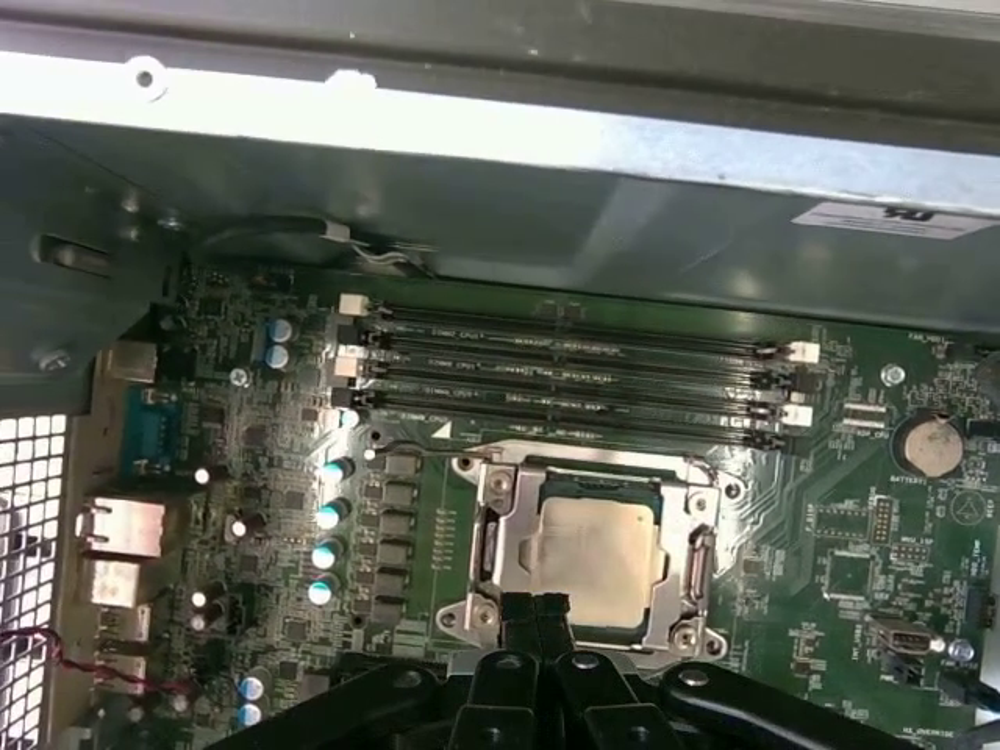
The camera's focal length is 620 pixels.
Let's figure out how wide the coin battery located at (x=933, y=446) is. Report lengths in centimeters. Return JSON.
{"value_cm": 2.3}
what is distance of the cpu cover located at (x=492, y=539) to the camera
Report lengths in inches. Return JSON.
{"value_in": 8.4}
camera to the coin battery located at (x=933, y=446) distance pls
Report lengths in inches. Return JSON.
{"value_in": 8.3}
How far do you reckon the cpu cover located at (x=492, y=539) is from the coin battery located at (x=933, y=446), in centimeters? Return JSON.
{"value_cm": 15.5}
